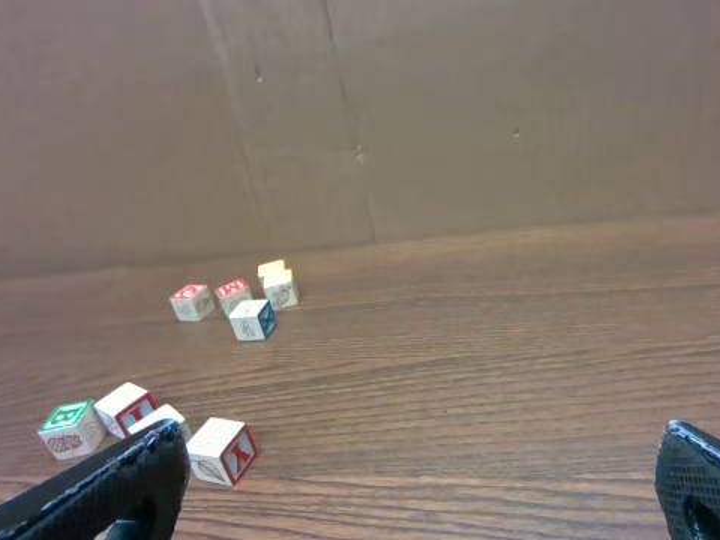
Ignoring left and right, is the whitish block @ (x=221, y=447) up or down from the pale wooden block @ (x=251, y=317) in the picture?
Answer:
Down.
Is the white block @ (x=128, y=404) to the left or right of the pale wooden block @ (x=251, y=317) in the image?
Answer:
Left.
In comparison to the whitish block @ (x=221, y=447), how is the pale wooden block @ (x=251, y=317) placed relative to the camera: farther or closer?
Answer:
Farther.
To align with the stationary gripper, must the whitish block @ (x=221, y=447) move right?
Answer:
Yes.
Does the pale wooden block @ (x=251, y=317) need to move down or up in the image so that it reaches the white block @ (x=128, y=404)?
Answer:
Down.
